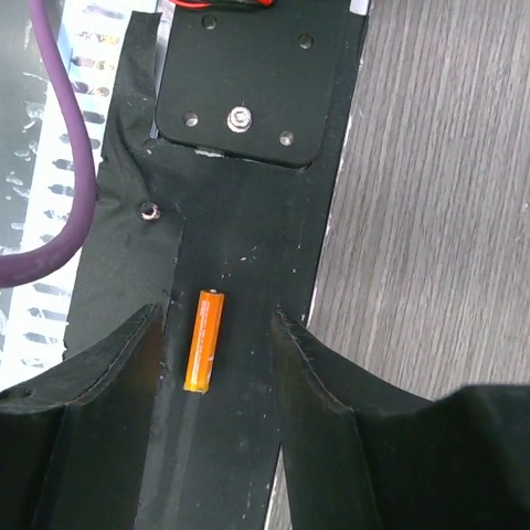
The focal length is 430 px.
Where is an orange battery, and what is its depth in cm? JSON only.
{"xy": [210, 309], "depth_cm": 18.0}
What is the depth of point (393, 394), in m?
0.075
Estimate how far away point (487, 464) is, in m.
0.033
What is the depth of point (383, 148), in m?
0.185
